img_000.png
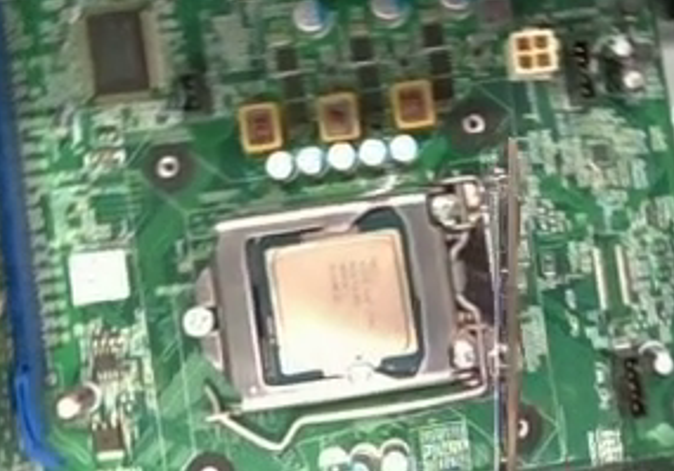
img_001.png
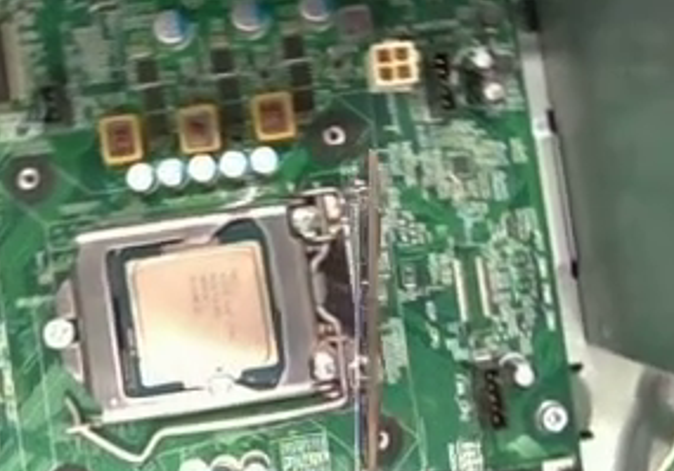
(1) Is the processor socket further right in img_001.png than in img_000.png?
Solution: no
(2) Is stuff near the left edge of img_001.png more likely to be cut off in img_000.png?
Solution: no
